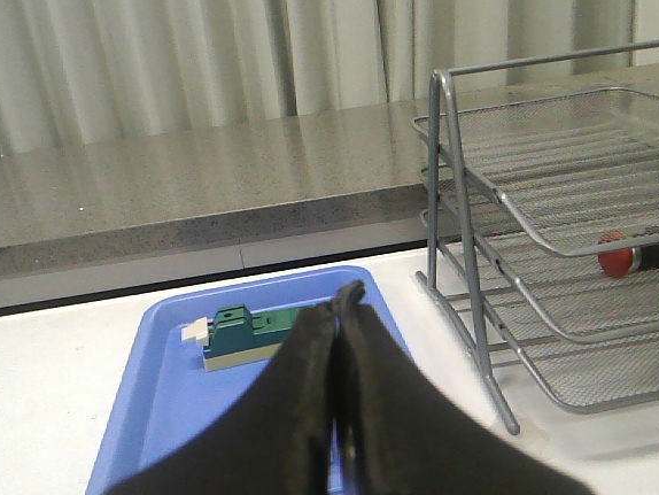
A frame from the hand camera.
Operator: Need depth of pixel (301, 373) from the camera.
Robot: 0.090 m
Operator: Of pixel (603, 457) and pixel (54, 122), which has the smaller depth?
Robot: pixel (603, 457)
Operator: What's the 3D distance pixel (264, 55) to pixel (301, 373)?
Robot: 1.181 m
